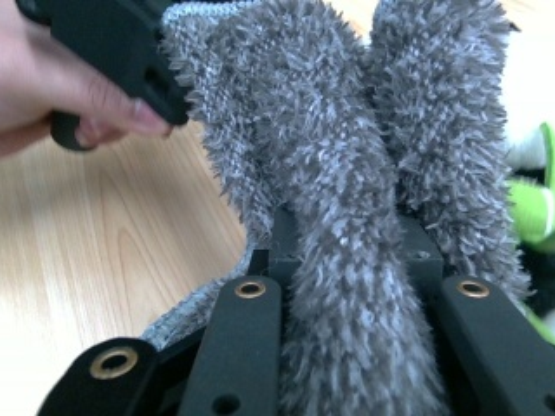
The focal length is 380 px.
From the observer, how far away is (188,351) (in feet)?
0.231

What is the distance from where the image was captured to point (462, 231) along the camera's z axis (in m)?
0.086

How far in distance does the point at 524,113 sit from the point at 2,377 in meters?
0.338

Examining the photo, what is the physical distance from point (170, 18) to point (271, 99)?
0.113 feet

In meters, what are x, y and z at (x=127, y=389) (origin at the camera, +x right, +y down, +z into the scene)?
(-0.021, 0.025, 0.054)

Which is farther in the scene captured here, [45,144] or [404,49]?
[45,144]

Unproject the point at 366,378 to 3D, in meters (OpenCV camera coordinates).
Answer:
(0.014, 0.027, 0.059)

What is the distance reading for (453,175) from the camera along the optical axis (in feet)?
0.283

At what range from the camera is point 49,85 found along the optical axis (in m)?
0.146

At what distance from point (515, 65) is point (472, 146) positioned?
0.244m

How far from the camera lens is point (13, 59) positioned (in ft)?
0.464

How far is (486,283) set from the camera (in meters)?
0.072

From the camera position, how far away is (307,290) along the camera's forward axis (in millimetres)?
73

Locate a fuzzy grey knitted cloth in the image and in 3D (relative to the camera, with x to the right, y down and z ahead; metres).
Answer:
[349, 156], at (0.017, -0.012, 0.086)

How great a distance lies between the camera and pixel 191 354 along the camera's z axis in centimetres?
7.1

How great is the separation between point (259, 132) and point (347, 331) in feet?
0.196

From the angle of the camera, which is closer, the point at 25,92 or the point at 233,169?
the point at 233,169

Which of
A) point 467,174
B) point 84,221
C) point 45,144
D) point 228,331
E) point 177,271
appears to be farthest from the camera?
point 45,144
